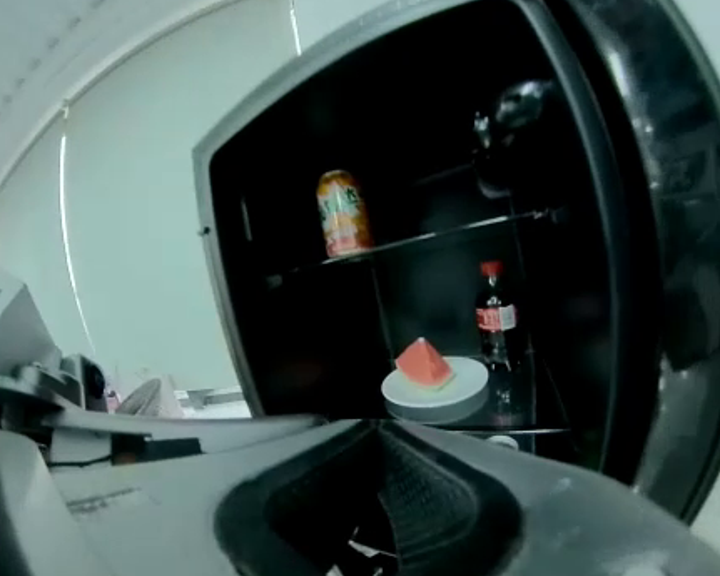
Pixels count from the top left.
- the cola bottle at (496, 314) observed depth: 30.0 centimetres
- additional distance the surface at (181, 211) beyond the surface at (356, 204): 65.9 centimetres
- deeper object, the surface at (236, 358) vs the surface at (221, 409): the surface at (221, 409)
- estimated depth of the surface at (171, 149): 94.0 centimetres
